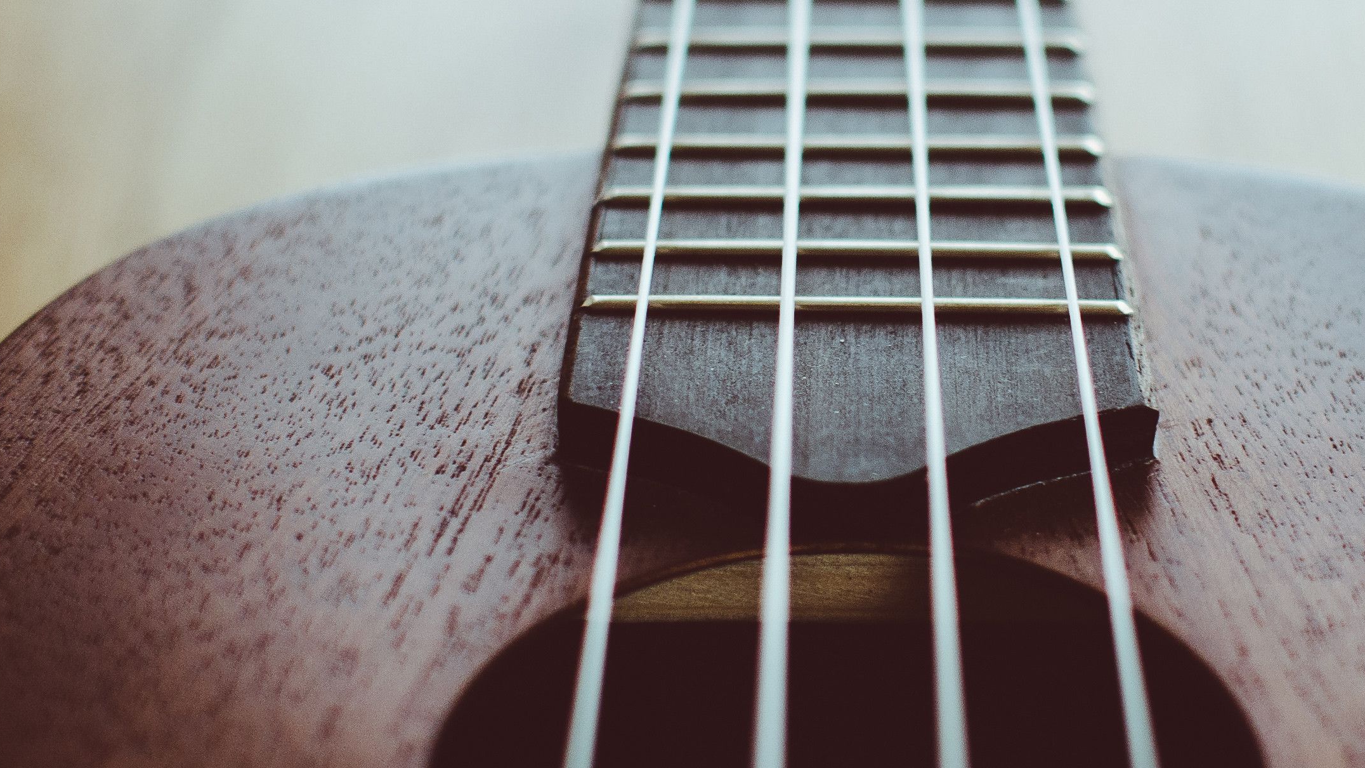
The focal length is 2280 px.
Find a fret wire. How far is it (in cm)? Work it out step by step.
Position in the image: (849, 306)
Edges: (580, 306), (1135, 311)
Span in the image = sqrt((1135 - 580)^2 + (311 - 306)^2) = 555 px
True span ≈ 4.3 cm
Depth = focal length * true span / span in the image = 2280 * 4.3 / 555 = 17.7 cm
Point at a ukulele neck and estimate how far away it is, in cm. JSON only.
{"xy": [852, 40], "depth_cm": 21.1}
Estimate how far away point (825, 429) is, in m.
0.167
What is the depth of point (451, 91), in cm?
26.0
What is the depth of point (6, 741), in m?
0.145
